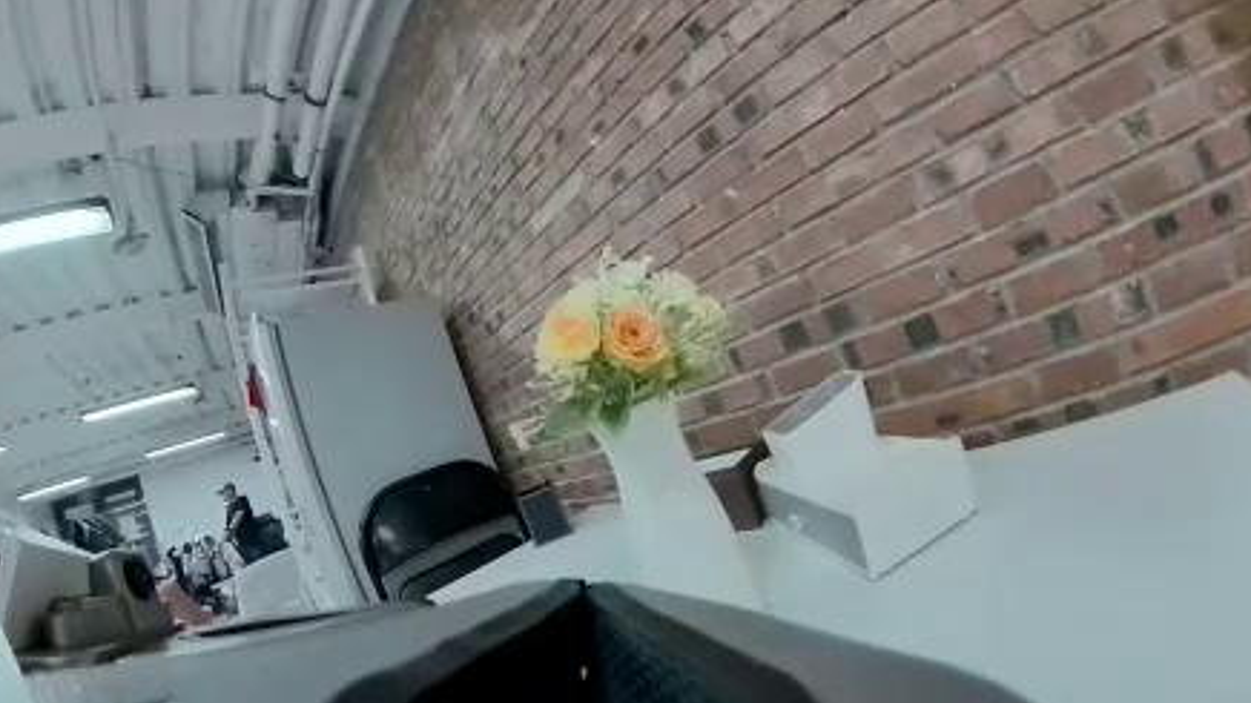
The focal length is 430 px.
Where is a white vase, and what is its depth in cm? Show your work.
Position in the image: (687, 546)
Endpoints: (630, 533), (717, 498)
Apparent size = sqrt((717 - 630)**2 + (533 - 498)**2) = 94 px
True size ~ 7.9 cm
Depth = focal length * true size / apparent size = 430 * 7.9 / 94 = 36.1 cm
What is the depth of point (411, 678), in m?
0.062
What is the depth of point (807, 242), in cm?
60.2
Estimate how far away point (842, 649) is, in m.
0.069
